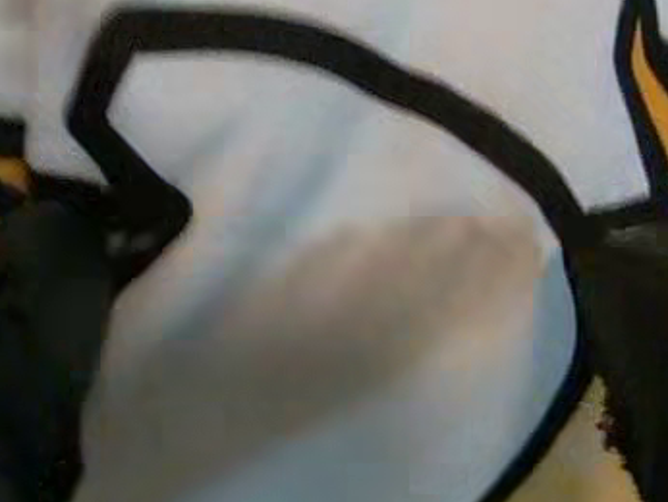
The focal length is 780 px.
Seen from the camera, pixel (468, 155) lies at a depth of 11.0 centimeters.
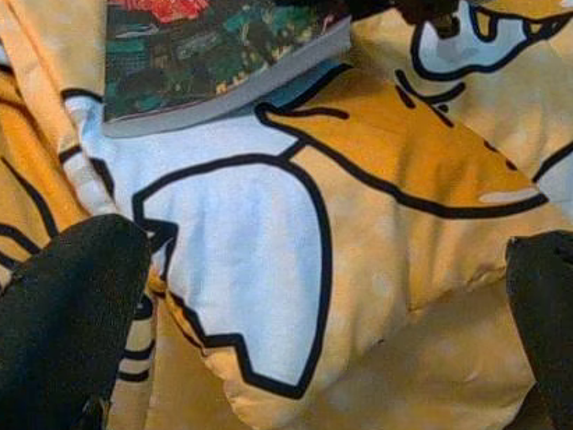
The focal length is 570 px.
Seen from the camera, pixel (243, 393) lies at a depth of 25.9 centimeters.
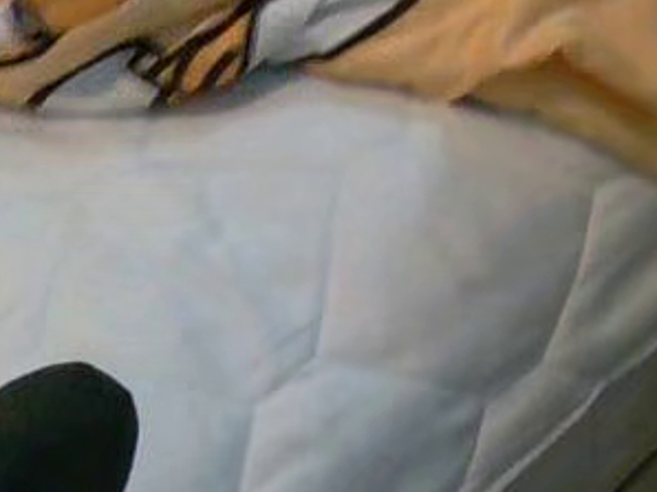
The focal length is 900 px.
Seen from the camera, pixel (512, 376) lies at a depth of 41.1 centimeters.
